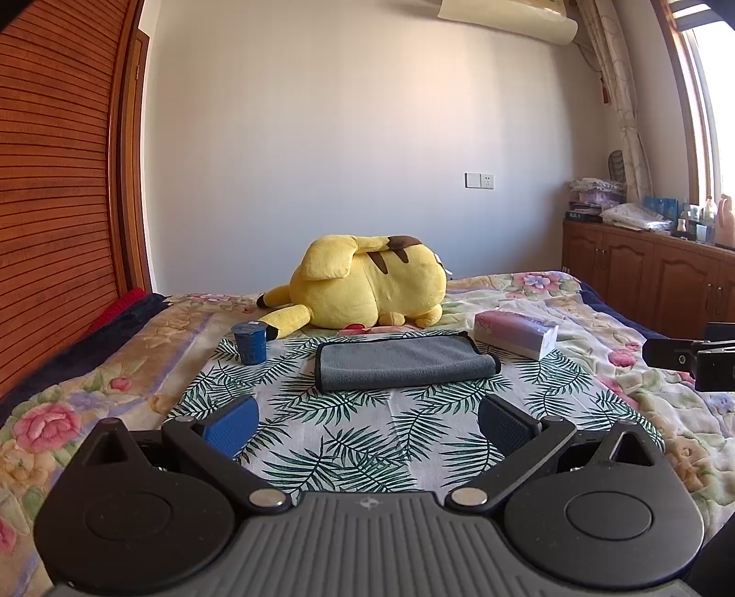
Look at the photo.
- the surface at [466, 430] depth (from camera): 15.2 in
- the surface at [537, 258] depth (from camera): 71.7 in
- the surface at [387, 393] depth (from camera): 18.8 in
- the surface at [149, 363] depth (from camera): 21.6 in
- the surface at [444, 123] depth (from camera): 61.3 in
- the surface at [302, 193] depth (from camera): 63.8 in
